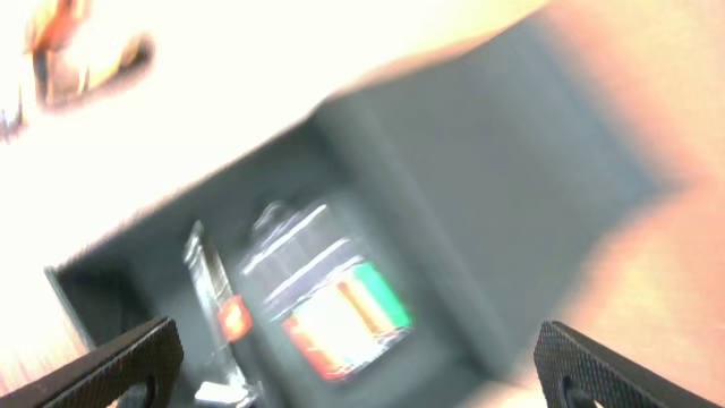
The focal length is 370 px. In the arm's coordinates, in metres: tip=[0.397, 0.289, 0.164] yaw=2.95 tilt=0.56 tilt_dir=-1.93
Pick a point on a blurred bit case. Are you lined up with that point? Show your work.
Blurred bit case: at (334, 300)
Spot straight below the gripper: (334, 279)
Error right in the picture ≈ 0.001 m
Error up in the picture ≈ -0.015 m
Picture right, in the arm's axes = (cos(yaw), sin(yaw)) = (cos(2.95), sin(2.95)) = (-0.982, 0.190)
Picture up, in the arm's axes = (-sin(yaw), cos(yaw)) = (-0.190, -0.982)
Move = error right · picture right + error up · picture up = 0.001 · (-0.982, 0.190) + (-0.015) · (-0.190, -0.982) = (0.002, 0.015) m
Goal = tip + move = (0.397, 0.289) + (0.002, 0.015) = (0.399, 0.304) m
Distance to move = √(0.002² + 0.015²) = 0.015 m
Lined up (within 0.02 m)? 0.015 < 0.02, so yes
